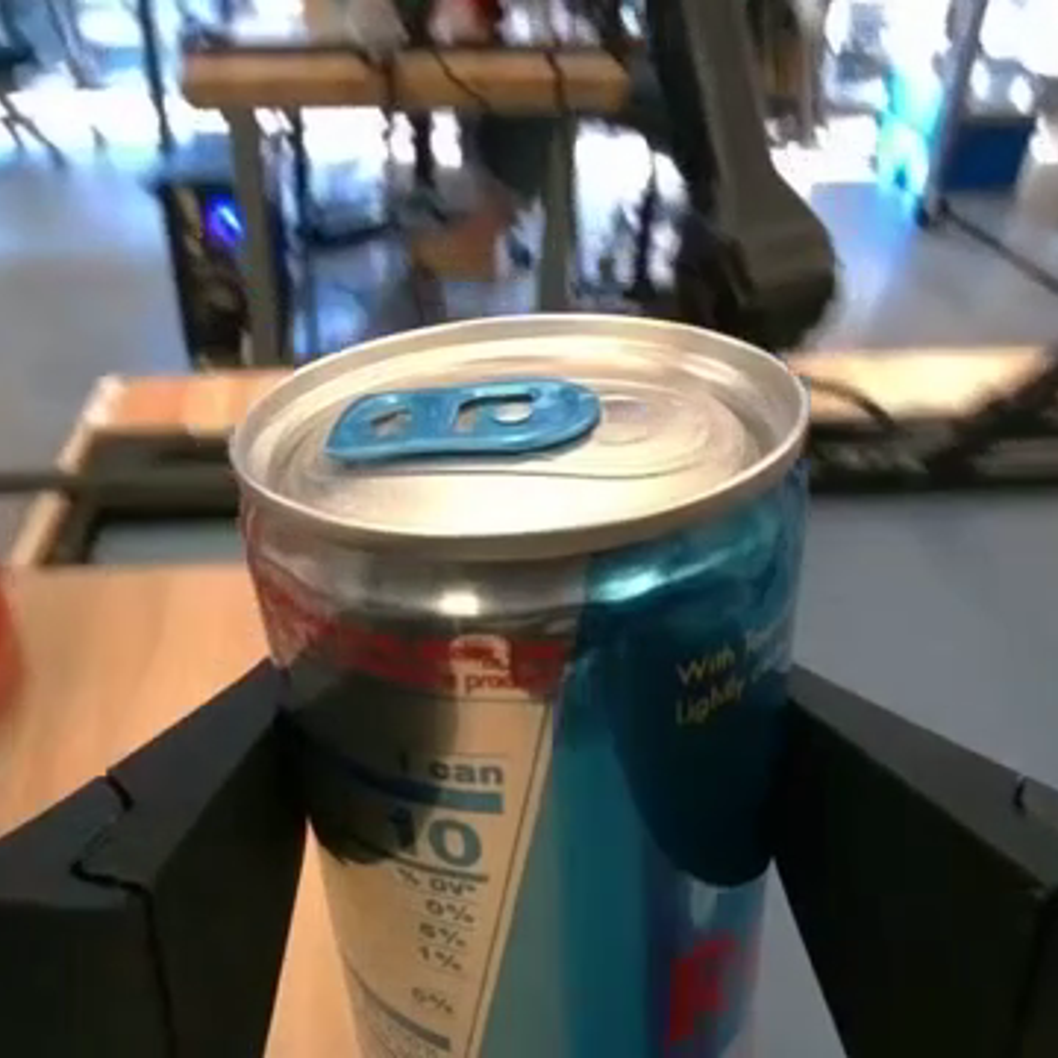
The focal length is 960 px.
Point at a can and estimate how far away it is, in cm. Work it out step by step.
Location: (524, 480)
Endpoints: (289, 686), (783, 686)
Apparent span = 783 - 289 = 494 px
Actual span ≈ 4.3 cm
Distance = focal length × actual span / apparent span = 960 × 4.3 / 494 = 8.4 cm
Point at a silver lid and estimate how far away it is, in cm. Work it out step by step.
Location: (680, 442)
Endpoints: (236, 436), (800, 436)
Apparent span = 800 - 236 = 564 px
Actual span ≈ 4.8 cm
Distance = focal length × actual span / apparent span = 960 × 4.8 / 564 = 8.2 cm
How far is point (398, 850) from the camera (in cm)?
8.3
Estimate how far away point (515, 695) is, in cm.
7.3
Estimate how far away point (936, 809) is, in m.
0.070
